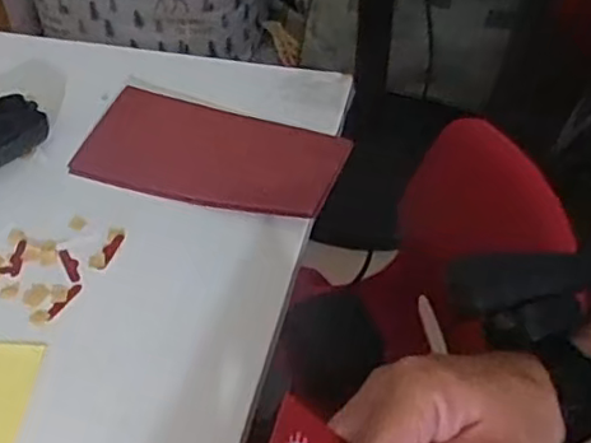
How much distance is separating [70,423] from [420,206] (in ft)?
1.39

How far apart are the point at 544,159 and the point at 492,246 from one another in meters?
0.29

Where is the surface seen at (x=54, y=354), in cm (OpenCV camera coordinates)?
(-13.2, 7.2, 38.0)

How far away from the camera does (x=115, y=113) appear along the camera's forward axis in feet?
1.67

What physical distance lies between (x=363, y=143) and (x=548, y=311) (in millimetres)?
960

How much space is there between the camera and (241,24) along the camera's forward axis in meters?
1.43

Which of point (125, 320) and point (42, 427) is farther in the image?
point (125, 320)

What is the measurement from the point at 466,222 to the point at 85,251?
14.08 inches

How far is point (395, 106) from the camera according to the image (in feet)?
4.20

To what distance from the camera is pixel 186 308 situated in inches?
15.80

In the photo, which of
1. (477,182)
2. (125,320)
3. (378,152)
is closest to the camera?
(125,320)

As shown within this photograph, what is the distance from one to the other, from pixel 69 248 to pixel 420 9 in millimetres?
921

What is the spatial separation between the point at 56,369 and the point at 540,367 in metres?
0.24

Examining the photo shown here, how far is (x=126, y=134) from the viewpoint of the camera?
49.1cm

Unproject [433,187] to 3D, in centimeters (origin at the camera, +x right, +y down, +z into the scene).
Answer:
(12.5, -3.3, 67.3)

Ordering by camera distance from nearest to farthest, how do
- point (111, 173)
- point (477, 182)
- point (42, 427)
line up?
point (42, 427), point (111, 173), point (477, 182)

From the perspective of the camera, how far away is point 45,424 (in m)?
0.35

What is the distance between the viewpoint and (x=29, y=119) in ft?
1.56

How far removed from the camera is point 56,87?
556mm

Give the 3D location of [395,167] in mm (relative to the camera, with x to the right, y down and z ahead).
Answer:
(175, -100, 1298)

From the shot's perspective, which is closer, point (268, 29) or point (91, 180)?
point (91, 180)

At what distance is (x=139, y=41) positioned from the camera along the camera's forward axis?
1.43 metres

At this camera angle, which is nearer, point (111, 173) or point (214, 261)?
point (214, 261)
